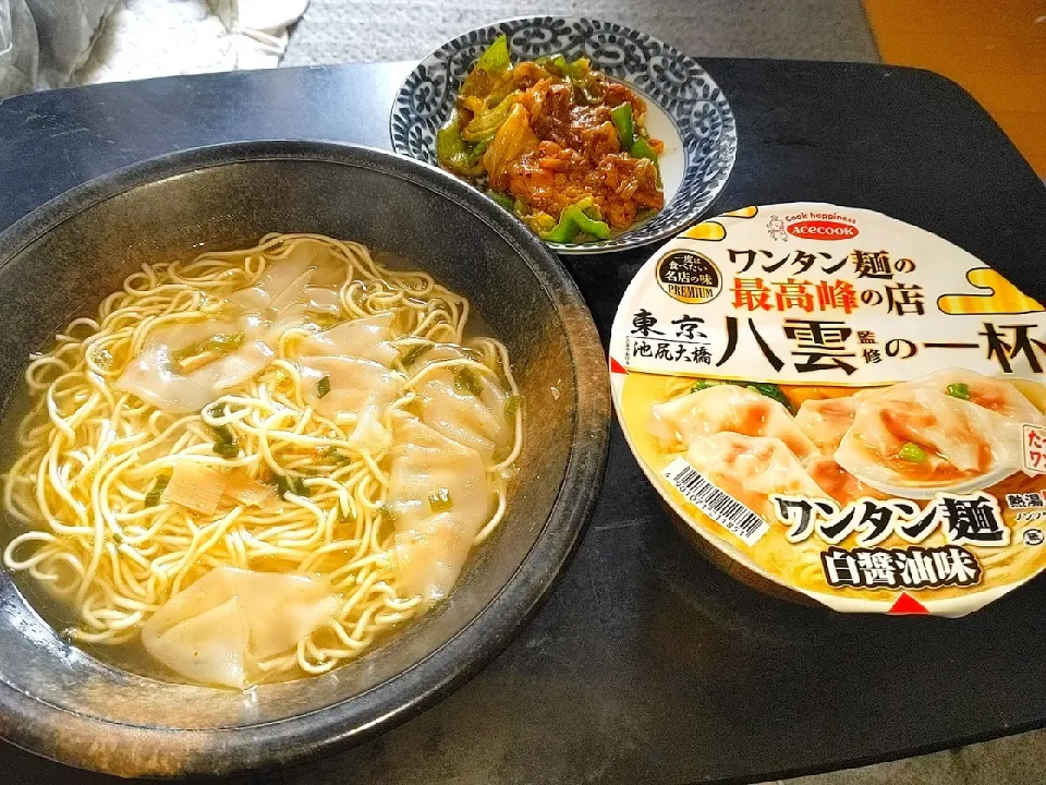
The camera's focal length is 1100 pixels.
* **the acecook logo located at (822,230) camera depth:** 40.3 centimeters
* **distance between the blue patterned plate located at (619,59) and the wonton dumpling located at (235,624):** 32.9 centimeters
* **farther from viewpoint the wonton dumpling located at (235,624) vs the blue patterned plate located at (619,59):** The blue patterned plate
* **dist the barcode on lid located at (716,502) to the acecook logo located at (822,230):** 12.5 centimeters
